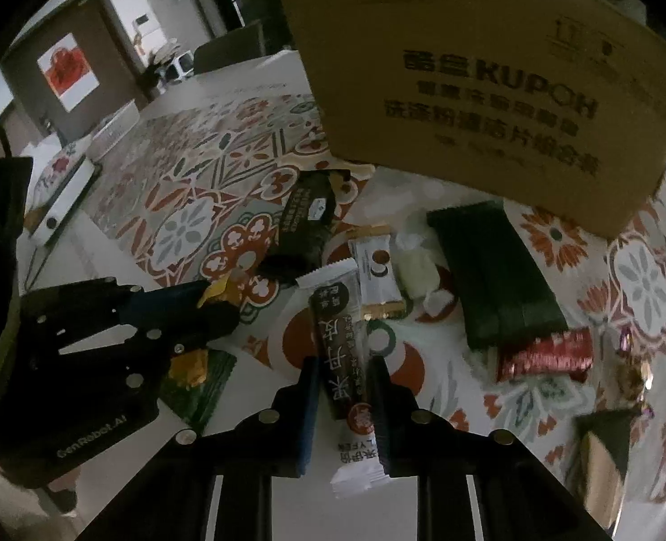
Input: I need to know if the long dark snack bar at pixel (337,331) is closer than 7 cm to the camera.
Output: No.
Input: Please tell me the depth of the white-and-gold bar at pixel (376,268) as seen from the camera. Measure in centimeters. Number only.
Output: 14.2
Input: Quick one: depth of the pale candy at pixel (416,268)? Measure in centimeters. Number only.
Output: 13.8
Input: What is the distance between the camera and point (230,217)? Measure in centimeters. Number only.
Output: 20.7
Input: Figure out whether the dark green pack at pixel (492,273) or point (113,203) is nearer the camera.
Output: dark green pack at pixel (492,273)
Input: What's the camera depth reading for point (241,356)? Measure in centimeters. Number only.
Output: 14.4
